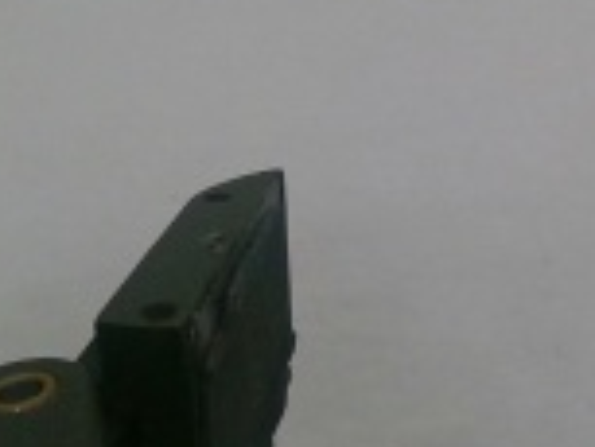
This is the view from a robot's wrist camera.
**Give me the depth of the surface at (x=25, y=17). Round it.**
21cm

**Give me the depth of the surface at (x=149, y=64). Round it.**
20cm

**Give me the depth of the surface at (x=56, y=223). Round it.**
17cm

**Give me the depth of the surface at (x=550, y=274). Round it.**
16cm

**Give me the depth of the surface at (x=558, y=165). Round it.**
18cm

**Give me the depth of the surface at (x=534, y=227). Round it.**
17cm

